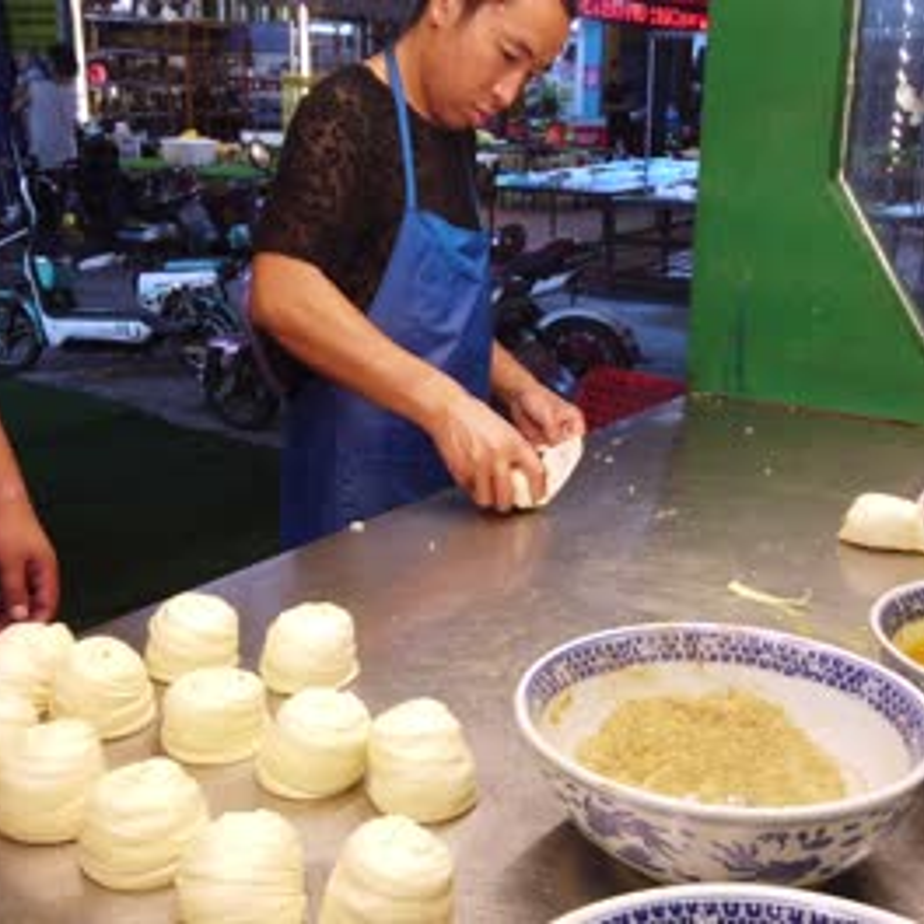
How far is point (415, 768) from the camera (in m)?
1.040
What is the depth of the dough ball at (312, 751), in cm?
107.2
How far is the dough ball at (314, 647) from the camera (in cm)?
125.8
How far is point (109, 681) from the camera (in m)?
1.163
